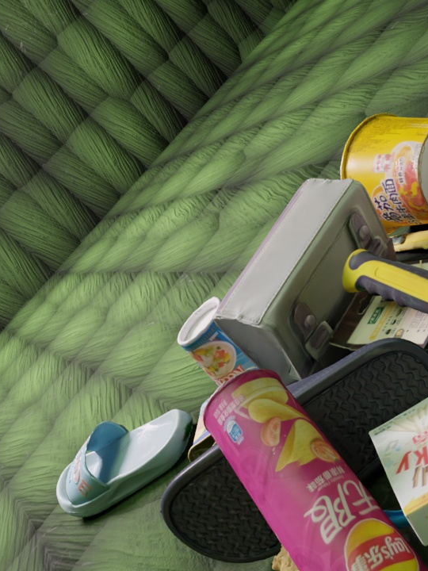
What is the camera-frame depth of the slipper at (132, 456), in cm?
92.8
